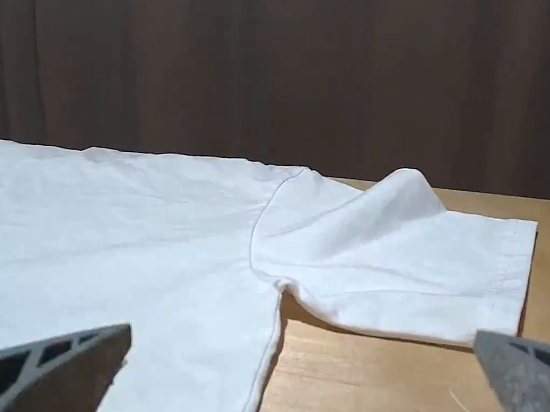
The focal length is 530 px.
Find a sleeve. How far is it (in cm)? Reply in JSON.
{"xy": [380, 262], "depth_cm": 32.7}
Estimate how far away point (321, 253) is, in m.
0.330
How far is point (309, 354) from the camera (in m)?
0.242
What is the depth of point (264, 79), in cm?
103.2
